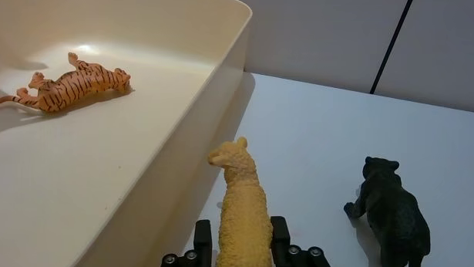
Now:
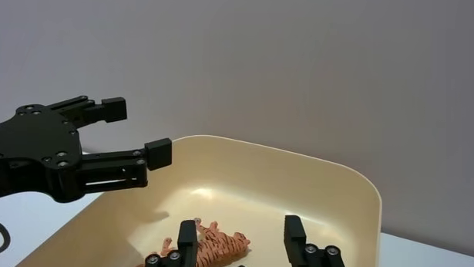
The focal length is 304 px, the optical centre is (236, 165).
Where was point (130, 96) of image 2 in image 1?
out of view
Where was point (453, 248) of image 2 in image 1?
[330, 87]
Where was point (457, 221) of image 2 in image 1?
[330, 55]
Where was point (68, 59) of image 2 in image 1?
out of view
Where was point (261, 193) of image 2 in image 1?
[149, 43]
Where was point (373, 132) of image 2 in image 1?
out of view
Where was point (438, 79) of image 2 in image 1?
out of view
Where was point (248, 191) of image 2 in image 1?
[135, 44]
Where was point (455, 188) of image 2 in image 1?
[325, 15]
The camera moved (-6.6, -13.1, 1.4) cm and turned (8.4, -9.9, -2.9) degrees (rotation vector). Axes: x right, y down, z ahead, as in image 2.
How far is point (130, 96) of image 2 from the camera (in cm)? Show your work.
Match in image 1: out of view, so can't triangulate
Estimated depth ≈ 39.5 cm
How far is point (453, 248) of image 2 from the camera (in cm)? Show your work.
Match in image 1: (330, 87)
Lens distortion: small
Without the rotation = (330, 87) rotated by (-8.4, 9.9, 2.9) degrees = (391, 136)
Disparity in y = 136 - 248 = -112 px
Pixels from centre = 136 - 165 = -29 px
Depth = (focal length * move down - pixels from centre * move ahead) / disparity = (304 * (-13.1) - (-29) * 1.4) / (-112) = (-3982.4 - (-40.6)) / (-112) = -3941.8 / (-112) = 35.2 cm
